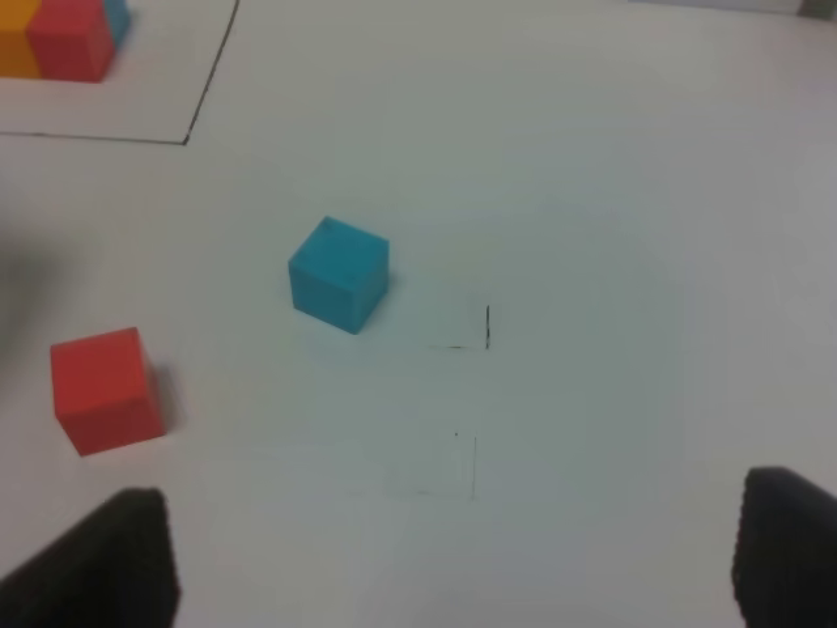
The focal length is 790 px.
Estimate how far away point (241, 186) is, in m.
0.510
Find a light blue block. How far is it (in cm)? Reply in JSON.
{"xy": [338, 274], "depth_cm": 41.6}
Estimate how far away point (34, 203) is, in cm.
49.2
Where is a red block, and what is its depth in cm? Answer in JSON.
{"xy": [106, 387], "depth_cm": 36.6}
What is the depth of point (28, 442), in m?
0.391
